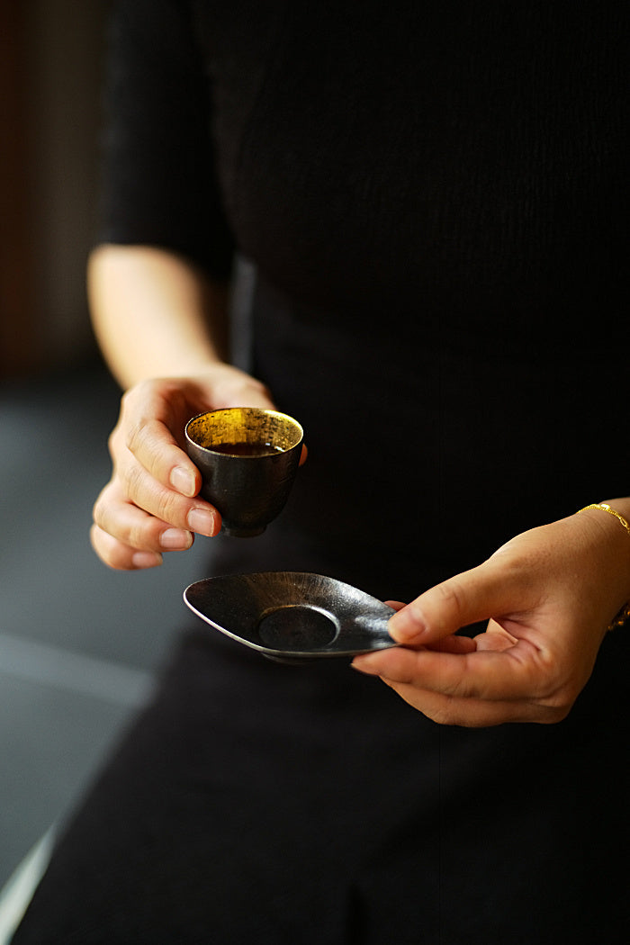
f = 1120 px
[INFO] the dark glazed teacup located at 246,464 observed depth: 50.9 centimetres
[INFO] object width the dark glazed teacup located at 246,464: 6.0 centimetres
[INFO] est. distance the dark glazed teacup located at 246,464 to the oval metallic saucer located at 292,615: 7.5 centimetres
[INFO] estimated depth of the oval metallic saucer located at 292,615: 47.5 centimetres
